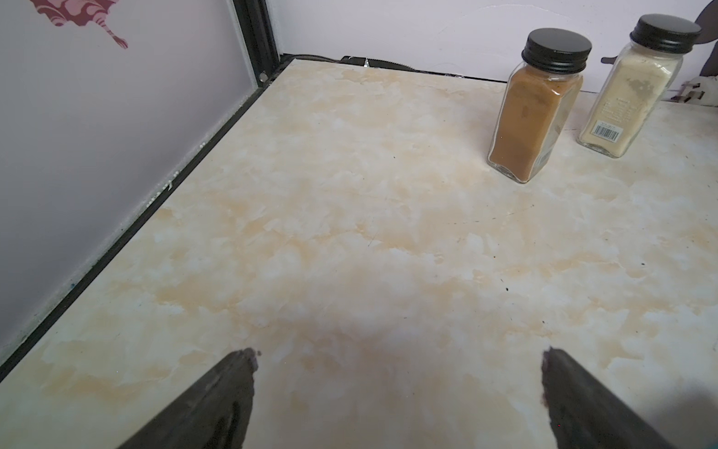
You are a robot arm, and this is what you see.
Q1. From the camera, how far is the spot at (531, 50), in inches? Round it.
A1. It's about 7 inches away.

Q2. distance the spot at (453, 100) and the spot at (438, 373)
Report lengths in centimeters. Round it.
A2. Around 27 centimeters, point to point.

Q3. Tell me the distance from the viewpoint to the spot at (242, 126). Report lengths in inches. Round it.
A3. Approximately 12 inches.

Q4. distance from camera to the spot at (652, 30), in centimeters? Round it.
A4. I'd estimate 19 centimeters.

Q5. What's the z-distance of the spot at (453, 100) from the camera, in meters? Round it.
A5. 0.33 meters, roughly.

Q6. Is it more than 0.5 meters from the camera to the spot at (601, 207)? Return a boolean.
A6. false

